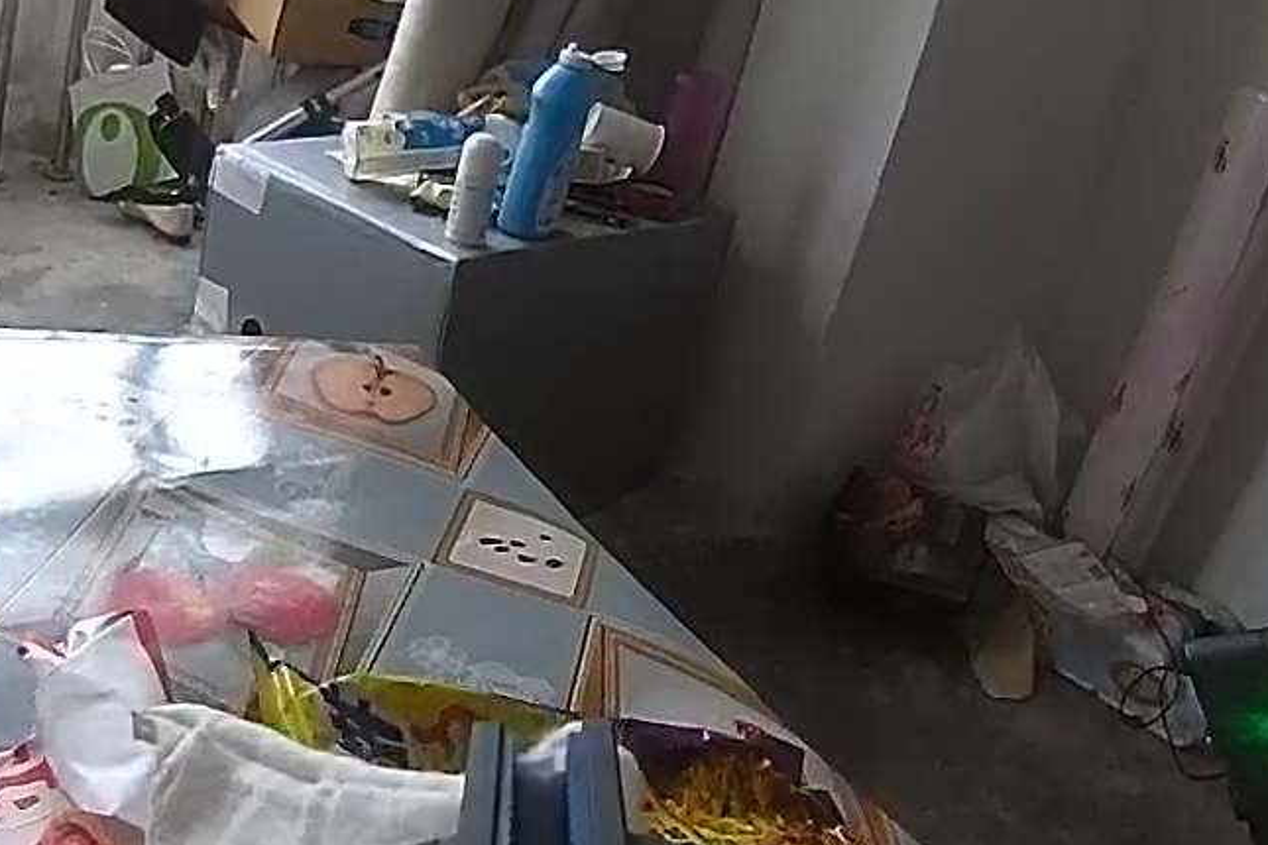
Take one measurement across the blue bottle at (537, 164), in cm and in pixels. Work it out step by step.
True size ≈ 20.1 cm
Endpoints: (503, 230), (597, 53)
Size in the image = sqrt((597 - 503)^2 + (230 - 53)^2) = 200 px
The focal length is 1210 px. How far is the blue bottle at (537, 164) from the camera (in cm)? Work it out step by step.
Depth = focal length * true size / size in the image = 1210 * 20.1 / 200 = 121.6 cm
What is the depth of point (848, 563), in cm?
151.6
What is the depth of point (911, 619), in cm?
154.3
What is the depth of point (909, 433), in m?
1.714
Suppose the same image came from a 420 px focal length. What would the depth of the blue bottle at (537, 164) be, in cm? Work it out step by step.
Depth = focal length * true size / size in the image = 420 * 20.1 / 200 = 42.2 cm
